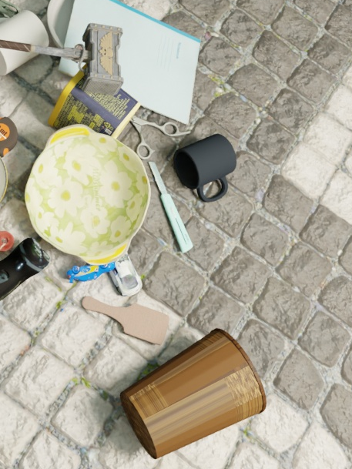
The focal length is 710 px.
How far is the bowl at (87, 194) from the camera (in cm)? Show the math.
Edges: (115, 138), (59, 250)
True span parallel to the image plane ≈ 19.2 cm
Span in the image = sqrt((115 - 59)^2 + (250 - 138)^2) = 125 px
Distance from the camera = focal length * true span / span in the image = 710 * 19.2 / 125 = 109.1 cm
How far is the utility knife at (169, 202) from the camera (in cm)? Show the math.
Edges: (148, 162), (188, 251)
True span parallel to the image plane ≈ 16.1 cm
Span in the image = sqrt((188 - 148)^2 + (251 - 162)^2) = 98 px
Distance from the camera = focal length * true span / span in the image = 710 * 16.1 / 98 = 116.6 cm
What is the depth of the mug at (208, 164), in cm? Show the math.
Edges: (179, 181), (236, 156)
True span parallel to the image plane ≈ 10.3 cm
Span in the image = sqrt((236 - 179)^2 + (181 - 156)^2) = 62 px
Distance from the camera = focal length * true span / span in the image = 710 * 10.3 / 62 = 118.0 cm
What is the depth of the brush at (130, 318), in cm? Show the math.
Edges: (81, 302), (167, 331)
True span parallel to the image plane ≈ 13.9 cm
Span in the image = sqrt((167 - 81)^2 + (331 - 302)^2) = 91 px
Distance from the camera = focal length * true span / span in the image = 710 * 13.9 / 91 = 108.5 cm
